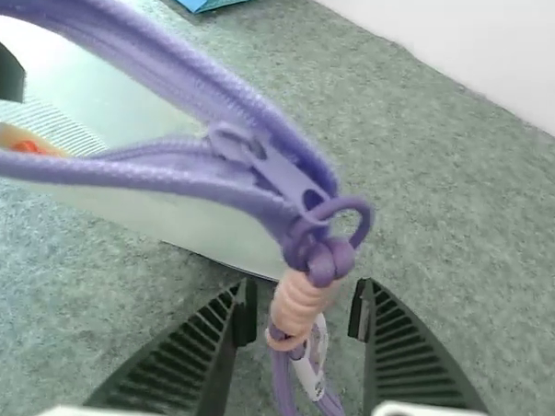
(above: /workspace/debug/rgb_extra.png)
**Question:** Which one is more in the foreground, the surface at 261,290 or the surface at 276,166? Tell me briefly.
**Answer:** the surface at 276,166

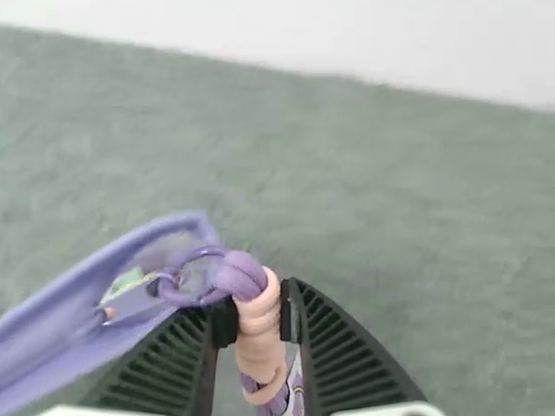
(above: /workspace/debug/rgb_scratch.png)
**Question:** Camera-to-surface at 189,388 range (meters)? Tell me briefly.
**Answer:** Depth: 0.083 meters.

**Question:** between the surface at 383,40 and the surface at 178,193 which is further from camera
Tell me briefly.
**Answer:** The surface at 383,40.

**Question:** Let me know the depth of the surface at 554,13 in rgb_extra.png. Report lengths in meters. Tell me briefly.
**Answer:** Approximately 0.324 meters.

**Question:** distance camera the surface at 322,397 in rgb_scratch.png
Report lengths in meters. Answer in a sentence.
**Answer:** Its depth is about 0.082 meters.

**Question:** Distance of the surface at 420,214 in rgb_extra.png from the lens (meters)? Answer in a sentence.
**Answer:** I'd say 0.295 meters.

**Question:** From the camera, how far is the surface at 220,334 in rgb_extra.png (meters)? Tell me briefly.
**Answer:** Maybe 0.103 meters.

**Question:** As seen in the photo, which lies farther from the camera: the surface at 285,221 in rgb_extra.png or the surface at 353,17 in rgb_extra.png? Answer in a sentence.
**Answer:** The surface at 353,17 in rgb_extra.png is more distant.

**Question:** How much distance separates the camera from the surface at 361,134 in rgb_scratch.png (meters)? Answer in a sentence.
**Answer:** That's 0.400 meters.

